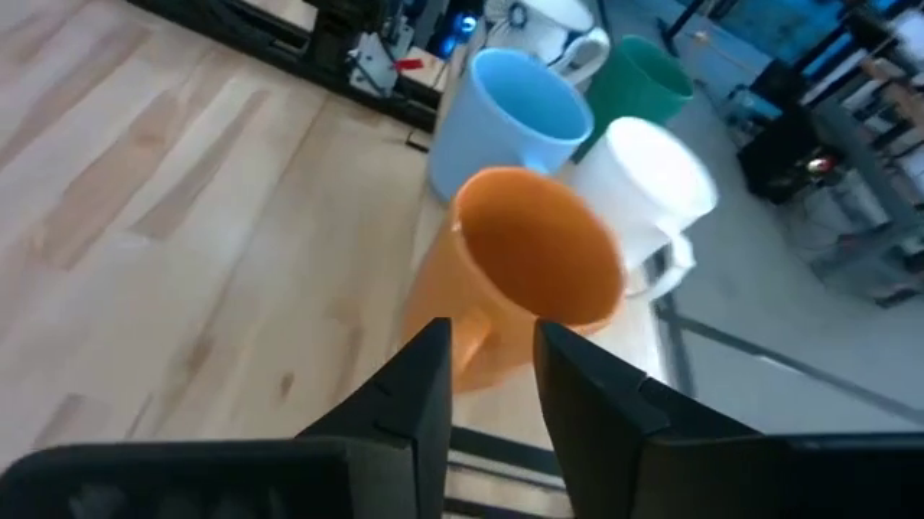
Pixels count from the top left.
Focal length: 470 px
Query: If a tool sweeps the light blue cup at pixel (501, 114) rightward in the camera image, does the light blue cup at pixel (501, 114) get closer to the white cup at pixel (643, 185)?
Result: yes
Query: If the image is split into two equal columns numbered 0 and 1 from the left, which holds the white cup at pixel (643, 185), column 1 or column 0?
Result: column 1
